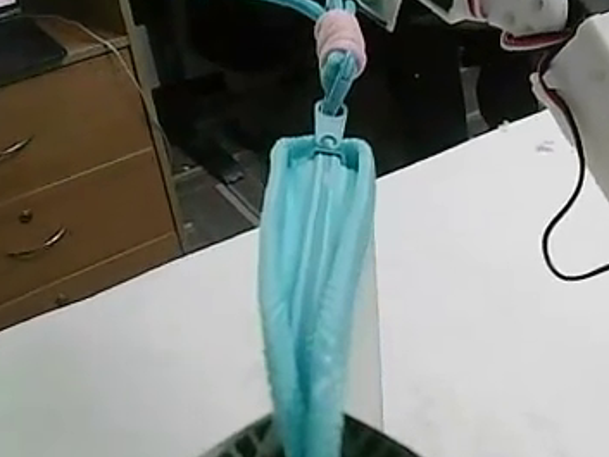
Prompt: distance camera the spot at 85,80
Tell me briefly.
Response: Around 63.3 inches.

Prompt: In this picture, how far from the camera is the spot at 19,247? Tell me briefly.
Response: About 66.7 inches.

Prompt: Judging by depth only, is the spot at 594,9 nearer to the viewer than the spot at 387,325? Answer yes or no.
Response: yes

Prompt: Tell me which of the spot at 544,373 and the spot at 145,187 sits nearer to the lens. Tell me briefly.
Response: Looks like the spot at 544,373.

